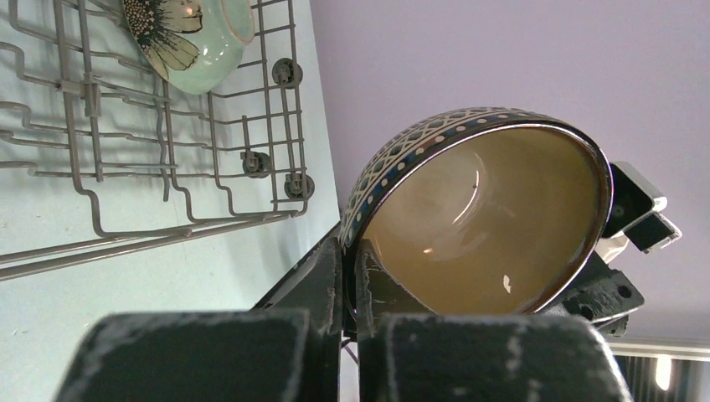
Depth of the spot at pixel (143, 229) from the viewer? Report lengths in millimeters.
~293 mm
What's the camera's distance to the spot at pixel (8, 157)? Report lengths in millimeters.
~207 mm
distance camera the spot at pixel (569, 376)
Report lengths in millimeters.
~30 mm
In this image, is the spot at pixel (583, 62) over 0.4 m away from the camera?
Yes
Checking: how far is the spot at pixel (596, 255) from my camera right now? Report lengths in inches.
~9.2 in
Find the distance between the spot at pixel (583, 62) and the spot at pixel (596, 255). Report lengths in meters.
~0.545 m
